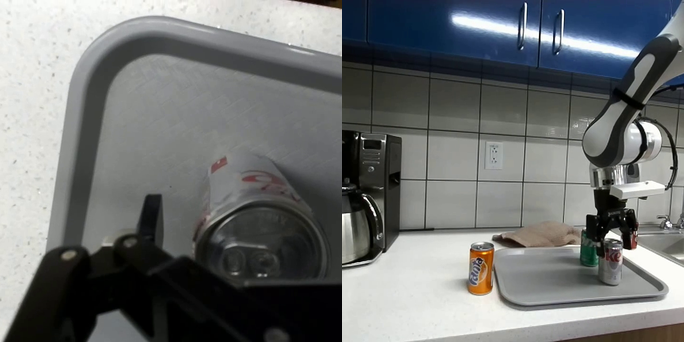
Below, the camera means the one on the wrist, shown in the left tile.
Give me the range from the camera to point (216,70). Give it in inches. around 8.8 in
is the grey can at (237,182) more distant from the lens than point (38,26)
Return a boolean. false
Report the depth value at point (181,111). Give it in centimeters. around 23.2 cm
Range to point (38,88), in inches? around 9.6 in
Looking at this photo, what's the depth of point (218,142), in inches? around 9.2 in
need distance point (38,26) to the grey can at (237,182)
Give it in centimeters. around 17.3 cm
